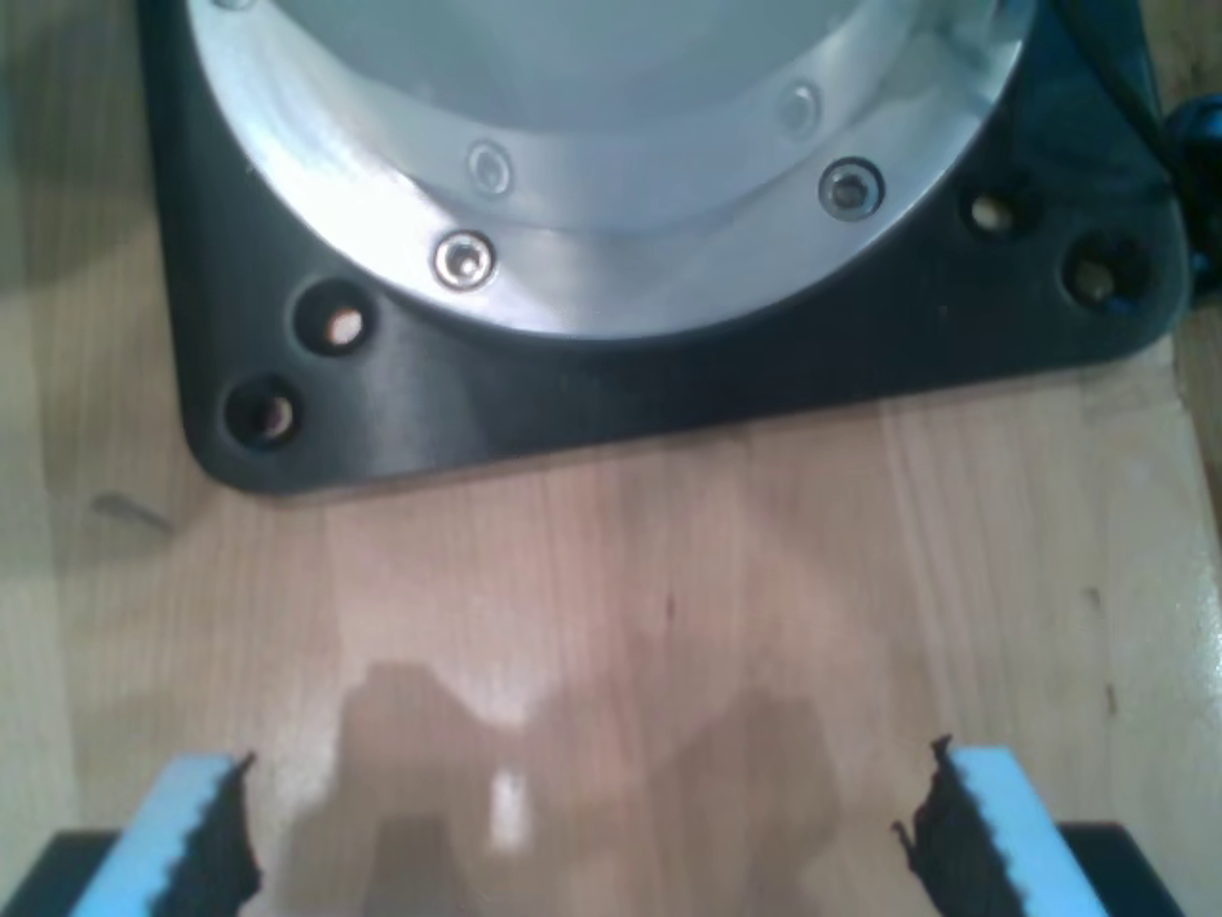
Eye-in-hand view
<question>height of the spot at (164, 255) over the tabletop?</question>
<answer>About 0.0 centimeters.</answer>
